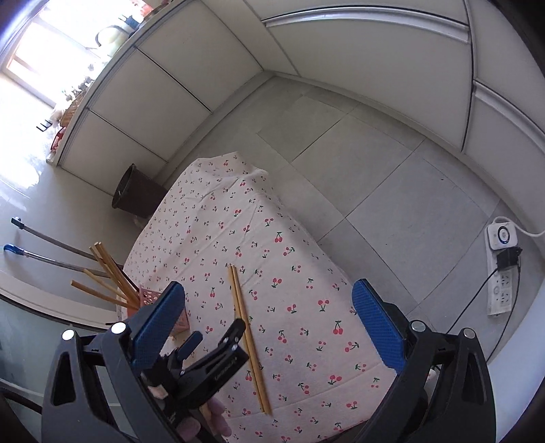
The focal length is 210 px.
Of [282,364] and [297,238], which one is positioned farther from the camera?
[297,238]

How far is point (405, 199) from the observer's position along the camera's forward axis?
45.7 cm

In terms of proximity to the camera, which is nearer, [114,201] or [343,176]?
[343,176]

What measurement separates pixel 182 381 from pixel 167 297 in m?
0.12

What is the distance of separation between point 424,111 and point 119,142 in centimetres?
134.3

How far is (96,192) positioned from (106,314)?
83.2 centimetres

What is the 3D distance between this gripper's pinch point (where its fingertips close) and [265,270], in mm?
173

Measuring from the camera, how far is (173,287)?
0.10m

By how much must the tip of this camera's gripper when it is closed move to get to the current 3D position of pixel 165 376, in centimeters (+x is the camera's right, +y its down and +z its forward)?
(-9.3, 9.8, 0.4)

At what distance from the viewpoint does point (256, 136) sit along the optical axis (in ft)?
2.91

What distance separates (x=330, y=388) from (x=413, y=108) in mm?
606

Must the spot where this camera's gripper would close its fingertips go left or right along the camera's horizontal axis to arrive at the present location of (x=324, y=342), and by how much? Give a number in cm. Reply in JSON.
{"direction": "right", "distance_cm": 6.5}

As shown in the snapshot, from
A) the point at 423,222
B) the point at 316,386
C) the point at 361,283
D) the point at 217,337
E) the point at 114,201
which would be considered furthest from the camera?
the point at 114,201

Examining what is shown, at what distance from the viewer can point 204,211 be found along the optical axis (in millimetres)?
423

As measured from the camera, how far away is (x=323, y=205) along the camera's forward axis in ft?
1.93

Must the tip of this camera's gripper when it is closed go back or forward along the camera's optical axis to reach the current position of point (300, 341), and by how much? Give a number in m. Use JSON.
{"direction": "forward", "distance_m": 0.103}

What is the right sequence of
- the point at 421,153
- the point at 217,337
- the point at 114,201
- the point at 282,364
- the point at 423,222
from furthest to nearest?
the point at 114,201 > the point at 421,153 > the point at 423,222 > the point at 217,337 > the point at 282,364

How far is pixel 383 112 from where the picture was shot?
567 mm

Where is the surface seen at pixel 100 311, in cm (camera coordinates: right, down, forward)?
(-57.1, 29.4, 49.7)

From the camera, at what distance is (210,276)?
0.36m

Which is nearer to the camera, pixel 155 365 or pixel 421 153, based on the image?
pixel 155 365

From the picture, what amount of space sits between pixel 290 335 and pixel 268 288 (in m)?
0.07

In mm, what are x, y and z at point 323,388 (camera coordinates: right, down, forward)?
(65, 197, 191)

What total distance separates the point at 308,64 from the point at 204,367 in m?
0.90

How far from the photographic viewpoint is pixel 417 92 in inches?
12.62

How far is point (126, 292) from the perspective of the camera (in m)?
0.27

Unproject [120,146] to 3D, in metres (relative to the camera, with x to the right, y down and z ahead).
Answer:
(-0.838, -0.444, 0.910)
